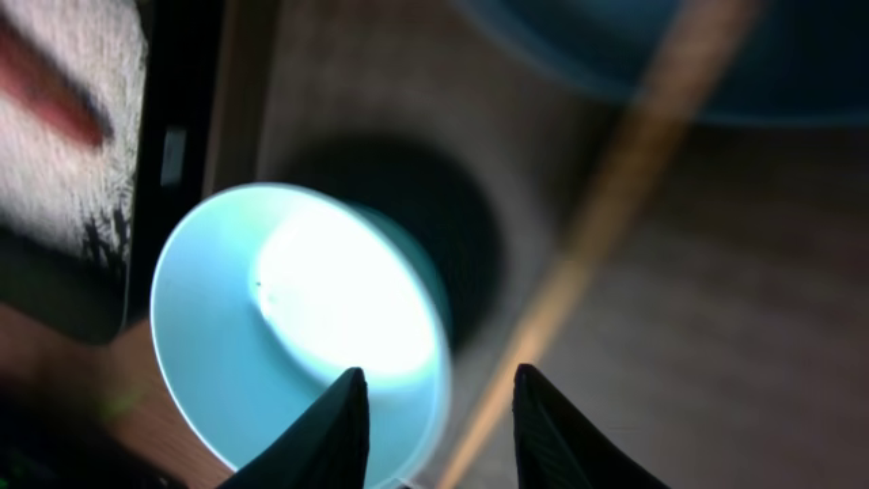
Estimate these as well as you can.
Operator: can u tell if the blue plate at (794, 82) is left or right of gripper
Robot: right
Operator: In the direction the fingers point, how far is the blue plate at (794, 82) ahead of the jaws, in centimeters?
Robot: 7.3 cm
